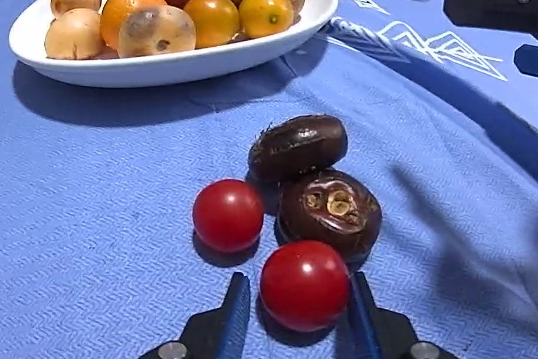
the red fruit located at (303, 281) grip opening	28mm
straight-line distance the blue cloth located at (38, 247) to the white oval plate located at (205, 62)	119mm
the red fruit located at (303, 281) distance from lens	108mm
distance camera to the white oval plate	171mm
